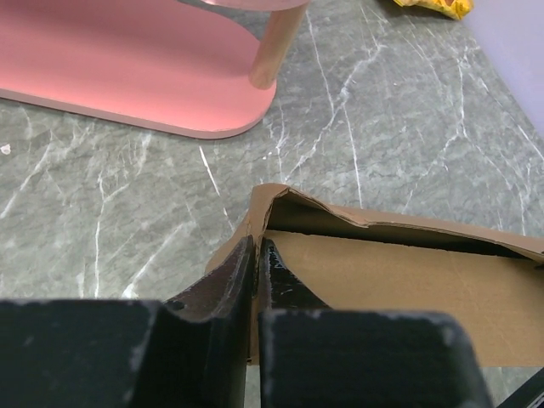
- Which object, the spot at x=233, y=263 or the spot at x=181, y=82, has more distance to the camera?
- Of the spot at x=233, y=263 and the spot at x=181, y=82, the more distant from the viewpoint is the spot at x=181, y=82.
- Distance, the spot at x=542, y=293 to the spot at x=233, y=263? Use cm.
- Going straight from the spot at x=542, y=293 to the spot at x=233, y=263 covers 20.4 centimeters.
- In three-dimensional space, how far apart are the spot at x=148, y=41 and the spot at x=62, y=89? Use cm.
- Measured in 3D, the distance from the spot at x=148, y=41 to the spot at x=62, y=89 is 10.9 centimeters.
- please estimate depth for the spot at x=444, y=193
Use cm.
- The depth of the spot at x=444, y=193 is 46.8 centimeters.
